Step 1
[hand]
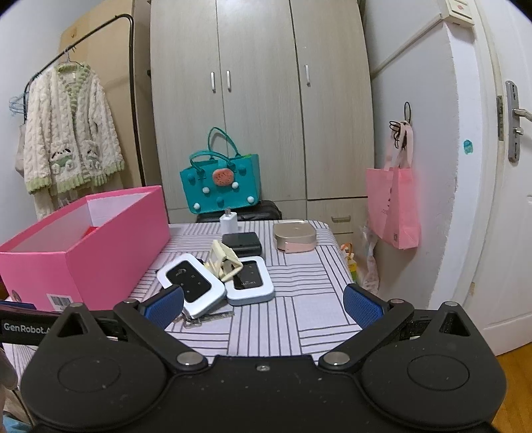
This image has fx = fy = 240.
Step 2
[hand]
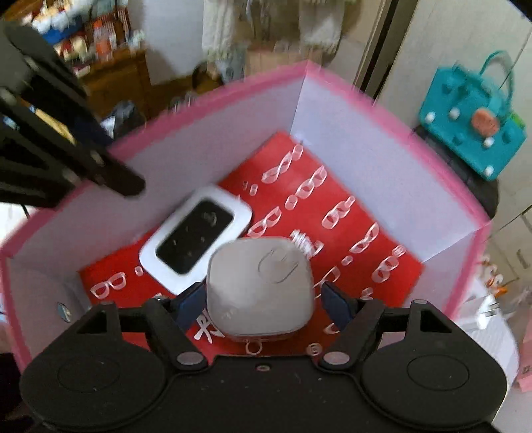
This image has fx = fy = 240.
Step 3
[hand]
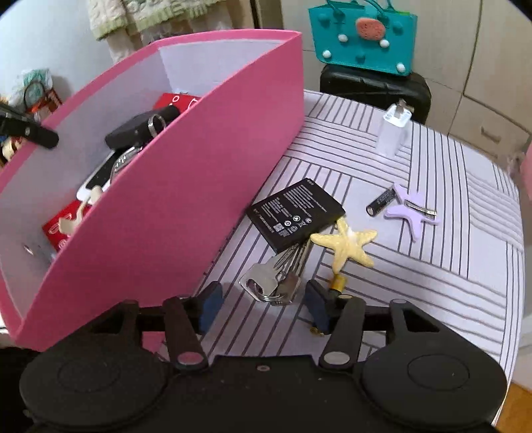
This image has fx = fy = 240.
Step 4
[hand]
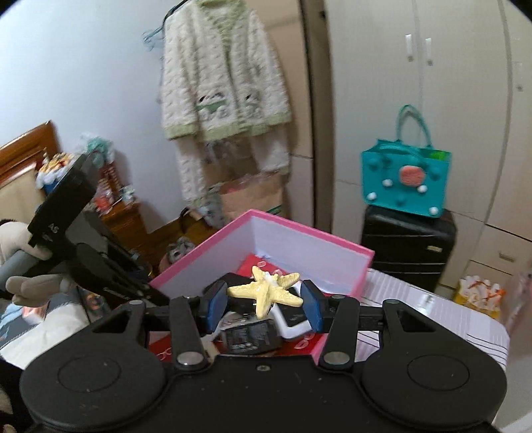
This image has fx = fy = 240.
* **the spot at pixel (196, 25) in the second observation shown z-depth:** 101 cm
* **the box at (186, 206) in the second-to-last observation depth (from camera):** 13 cm
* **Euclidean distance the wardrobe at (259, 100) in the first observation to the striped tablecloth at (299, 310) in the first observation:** 103 cm
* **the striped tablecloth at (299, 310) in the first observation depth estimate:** 27 cm
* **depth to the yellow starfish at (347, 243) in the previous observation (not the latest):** 18 cm
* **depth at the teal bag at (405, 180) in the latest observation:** 68 cm
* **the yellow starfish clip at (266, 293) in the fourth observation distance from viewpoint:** 14 cm
